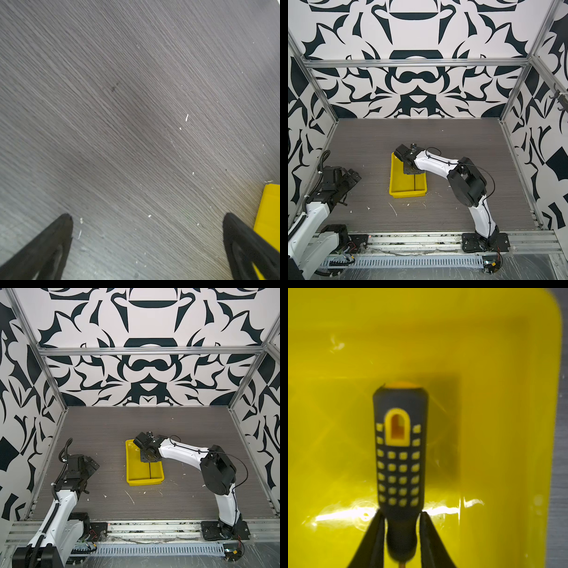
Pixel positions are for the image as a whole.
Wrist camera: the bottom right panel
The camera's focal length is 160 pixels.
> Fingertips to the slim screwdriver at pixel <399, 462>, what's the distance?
43 millimeters.
